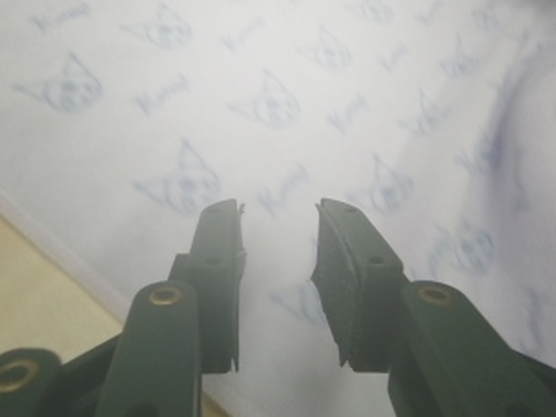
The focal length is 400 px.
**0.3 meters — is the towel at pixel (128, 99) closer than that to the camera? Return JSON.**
{"answer": true}

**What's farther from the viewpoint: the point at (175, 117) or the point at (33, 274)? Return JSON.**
{"answer": "point at (175, 117)"}

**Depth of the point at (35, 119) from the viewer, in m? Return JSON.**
{"answer_m": 0.138}

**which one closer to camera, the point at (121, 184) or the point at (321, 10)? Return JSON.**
{"answer": "point at (121, 184)"}

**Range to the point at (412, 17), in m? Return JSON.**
{"answer_m": 0.261}

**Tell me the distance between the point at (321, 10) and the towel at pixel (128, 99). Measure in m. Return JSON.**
{"answer_m": 0.139}

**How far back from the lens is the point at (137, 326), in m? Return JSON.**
{"answer_m": 0.062}

